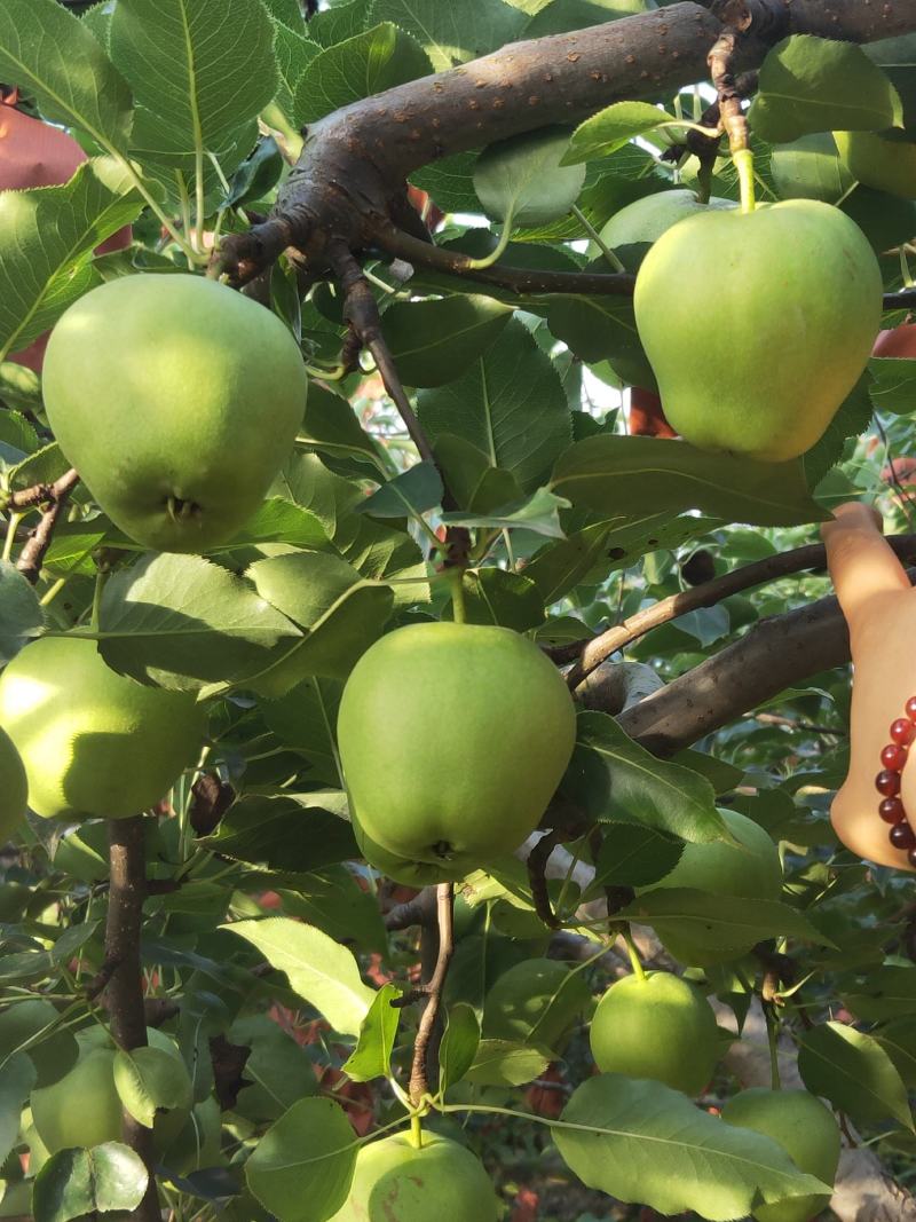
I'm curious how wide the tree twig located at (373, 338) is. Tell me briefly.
0.7 cm

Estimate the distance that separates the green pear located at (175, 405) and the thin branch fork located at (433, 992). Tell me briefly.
Straight line: 25.1 cm.

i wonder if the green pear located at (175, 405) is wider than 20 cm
no

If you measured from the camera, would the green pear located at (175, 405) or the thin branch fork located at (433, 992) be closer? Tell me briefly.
The green pear is closer.

